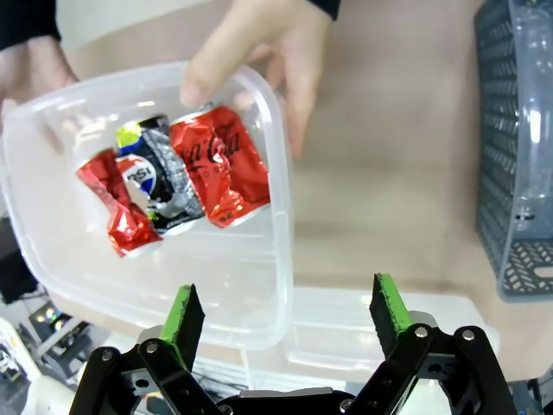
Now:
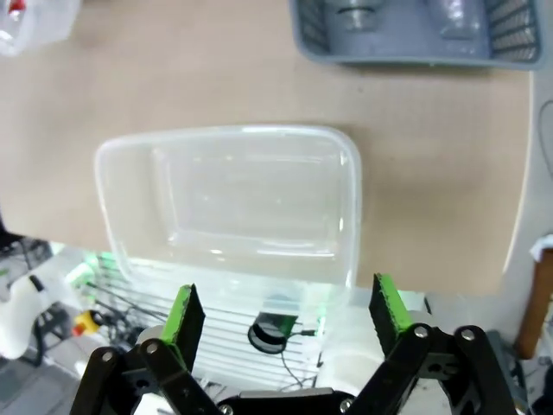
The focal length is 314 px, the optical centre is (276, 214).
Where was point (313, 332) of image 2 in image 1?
hidden
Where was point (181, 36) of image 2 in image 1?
[324, 183]
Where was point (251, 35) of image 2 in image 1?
[409, 198]
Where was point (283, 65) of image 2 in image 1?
[436, 232]
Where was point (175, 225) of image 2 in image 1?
[298, 349]
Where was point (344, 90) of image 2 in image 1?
[482, 257]
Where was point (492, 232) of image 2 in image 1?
out of view
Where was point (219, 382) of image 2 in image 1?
out of view
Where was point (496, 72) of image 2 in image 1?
out of view
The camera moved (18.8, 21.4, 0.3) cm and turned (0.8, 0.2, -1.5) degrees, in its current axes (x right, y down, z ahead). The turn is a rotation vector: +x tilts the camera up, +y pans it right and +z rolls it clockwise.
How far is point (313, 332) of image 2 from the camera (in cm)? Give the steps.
Same point in image 1: hidden, so can't triangulate
Depth by eye ≈ 59.6 cm
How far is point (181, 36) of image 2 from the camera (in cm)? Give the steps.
Same point in image 1: (324, 183)
Lens distortion: too large to triangulate
Depth by eye ≈ 37.2 cm
